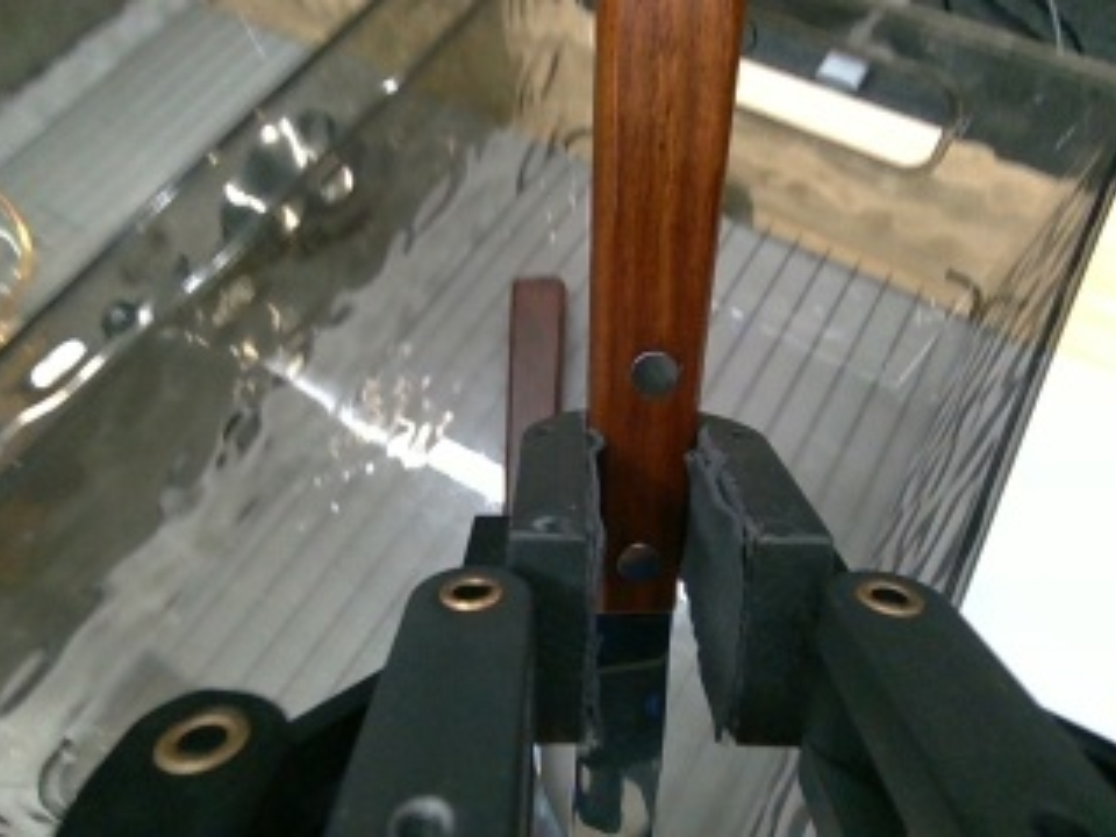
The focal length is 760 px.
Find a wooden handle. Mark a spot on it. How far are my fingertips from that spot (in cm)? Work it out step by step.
Where the fingertips would meet: at (620, 463), depth: about 11.2 cm
Wooden handle: at (667, 40), depth: about 7.3 cm
Ahead = object depth - fingertip depth = 7.3 - 11.2 = -3.9 cm
Right of the fingertips: about 0.1 cm
Down from the fingertips: about -4.3 cm
Distance = sqrt(ahead^2 + right^2 + down^2) = sqrt((-3.9)^2 + 0.1^2 + (-4.3)^2) = 5.8 cm
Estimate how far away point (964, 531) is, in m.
0.128
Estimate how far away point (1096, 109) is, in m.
0.174
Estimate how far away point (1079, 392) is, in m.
0.216
